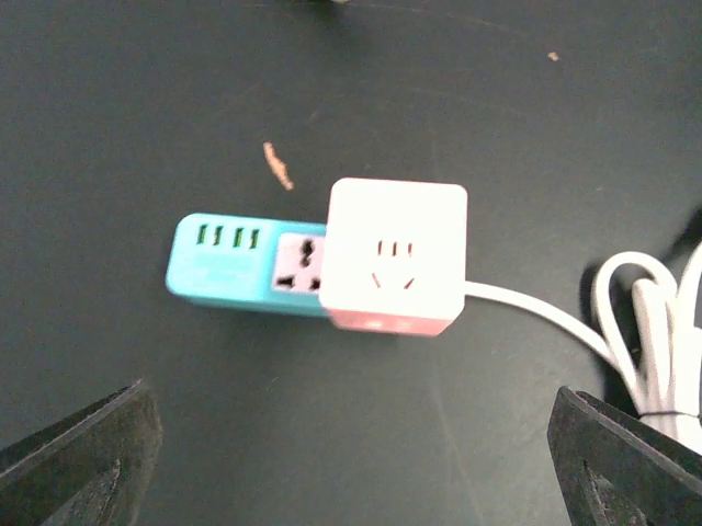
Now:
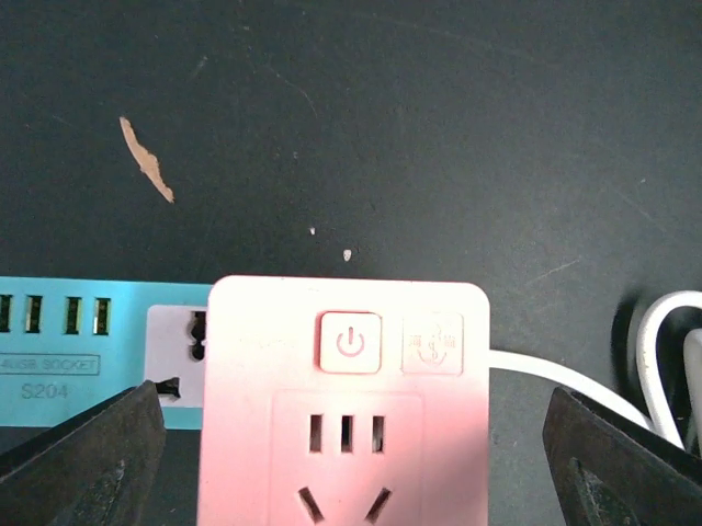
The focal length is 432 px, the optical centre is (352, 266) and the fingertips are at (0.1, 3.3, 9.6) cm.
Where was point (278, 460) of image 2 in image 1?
[361, 259]
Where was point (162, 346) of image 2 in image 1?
[286, 257]
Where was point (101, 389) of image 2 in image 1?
[251, 278]
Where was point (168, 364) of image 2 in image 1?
[289, 267]
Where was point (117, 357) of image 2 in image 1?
[261, 261]
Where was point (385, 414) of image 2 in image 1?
[413, 242]
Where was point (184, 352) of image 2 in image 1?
[298, 261]
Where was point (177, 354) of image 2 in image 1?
[294, 262]
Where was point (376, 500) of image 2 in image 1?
[408, 282]
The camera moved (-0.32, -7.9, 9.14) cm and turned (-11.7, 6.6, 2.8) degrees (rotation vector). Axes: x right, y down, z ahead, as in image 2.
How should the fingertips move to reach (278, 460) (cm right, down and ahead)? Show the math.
Match in image 1: (361, 259)
Lens distortion: small
Corrected for the turn = (361, 259) rotated by (11.7, -6.6, -2.8) degrees = (308, 170)
Shift in y = 170 − 460 = -290 px
Pixels from centre = 170 − 266 = -96 px
Depth = (focal length × move down − pixels from centre × move ahead) ÷ shift = (432 × (-7.9) − (-96) × 9.14) ÷ (-290) = (-3412.8 − (-877.44)) ÷ (-290) = -2535.36 ÷ (-290) = 8.7 cm
Right of the camera = (x − centre x) × depth ÷ focal length = (278 − 352) × 8.7 ÷ 432 = -1.5 cm
Down from the camera = (y − centre y) × depth ÷ focal length = (460 − 266) × 8.7 ÷ 432 = 3.9 cm
Offset = (right, down, depth) − fingertips = (-1.5, 3.9, 8.7) − (0.1, 3.3, 9.6) = (-1.6, 0.6, -0.9) cm
Between the fingers? yes
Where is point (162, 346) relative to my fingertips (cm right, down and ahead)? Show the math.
Match in image 1: (286, 257)
Lens distortion: small
Corrected for the turn = (286, 257) rotated by (11.7, -6.6, -2.8) degrees = (229, 170)
Shift in y = 170 − 346 = -176 px
Pixels from centre = 170 − 266 = -96 px
Depth = (focal length × move down − pixels from centre × move ahead) ÷ shift = (432 × (-7.9) − (-96) × 9.14) ÷ (-176) = (-3412.8 − (-877.44)) ÷ (-176) = -2535.36 ÷ (-176) = 14.4 cm
Right of the camera = (x − centre x) × depth ÷ focal length = (162 − 352) × 14.4 ÷ 432 = -6.3 cm
Down from the camera = (y − centre y) × depth ÷ focal length = (346 − 266) × 14.4 ÷ 432 = 2.7 cm
Offset = (right, down, depth) − fingertips = (-6.3, 2.7, 14.4) − (0.1, 3.3, 9.6) = (-6.4, -0.6, 4.8) cm
Between the fingers? no
